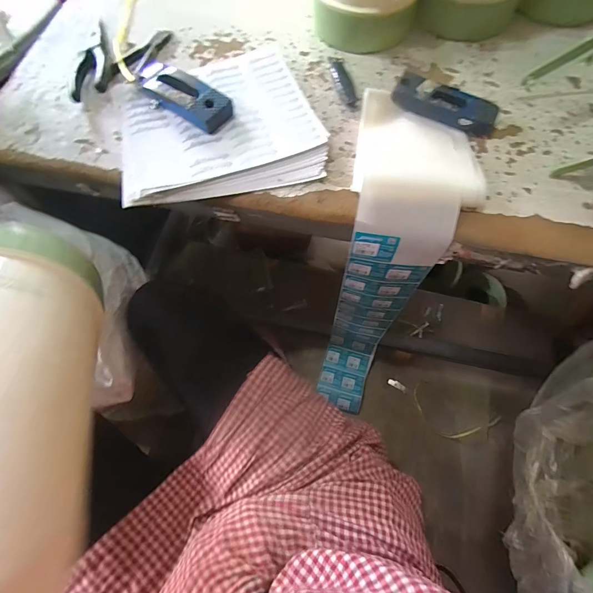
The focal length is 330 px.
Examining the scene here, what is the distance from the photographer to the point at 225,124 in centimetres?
42.6

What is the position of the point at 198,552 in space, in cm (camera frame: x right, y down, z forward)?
(-10.3, 26.8, 34.5)

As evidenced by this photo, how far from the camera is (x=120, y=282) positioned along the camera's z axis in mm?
495

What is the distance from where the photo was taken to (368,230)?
1.300 feet

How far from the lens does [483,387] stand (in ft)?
2.820

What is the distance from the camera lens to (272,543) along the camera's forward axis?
335 millimetres

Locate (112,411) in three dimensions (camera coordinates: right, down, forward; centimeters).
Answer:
(-40.4, 25.3, 72.5)

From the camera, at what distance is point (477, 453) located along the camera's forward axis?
0.820 m

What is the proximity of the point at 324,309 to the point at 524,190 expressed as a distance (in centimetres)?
63.3

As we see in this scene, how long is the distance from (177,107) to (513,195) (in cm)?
42.8

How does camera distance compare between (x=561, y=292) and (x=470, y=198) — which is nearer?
(x=470, y=198)

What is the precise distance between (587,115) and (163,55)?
1.969 feet

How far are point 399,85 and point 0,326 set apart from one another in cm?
51.3

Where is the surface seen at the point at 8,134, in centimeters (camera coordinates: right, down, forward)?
(-37.4, -21.1, 42.8)

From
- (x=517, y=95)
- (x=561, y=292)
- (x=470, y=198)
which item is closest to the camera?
(x=470, y=198)

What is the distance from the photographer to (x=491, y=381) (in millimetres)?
875

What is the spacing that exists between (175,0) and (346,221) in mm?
500

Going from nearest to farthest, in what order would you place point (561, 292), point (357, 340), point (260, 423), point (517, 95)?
point (260, 423)
point (517, 95)
point (357, 340)
point (561, 292)

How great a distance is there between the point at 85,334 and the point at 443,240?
406mm

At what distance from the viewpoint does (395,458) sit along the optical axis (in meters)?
0.821

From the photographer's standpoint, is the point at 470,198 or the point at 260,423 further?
the point at 260,423

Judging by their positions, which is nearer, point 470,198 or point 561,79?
point 470,198

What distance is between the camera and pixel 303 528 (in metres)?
0.351
